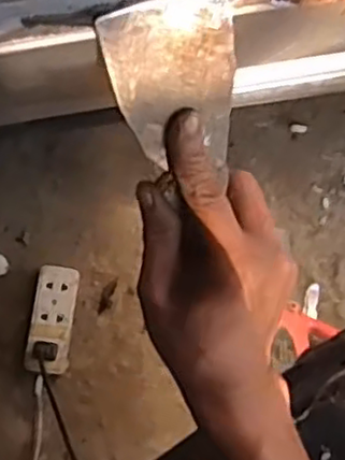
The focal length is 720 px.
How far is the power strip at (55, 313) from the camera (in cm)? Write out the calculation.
Edge pixels: (62, 266), (48, 374)
Physical span ≈ 11.9 cm
Apparent span = √((62 − 48)² + (374 − 266)²) = 109 px
Depth = focal length × physical span / apparent span = 720 × 11.9 / 109 = 78.6 cm
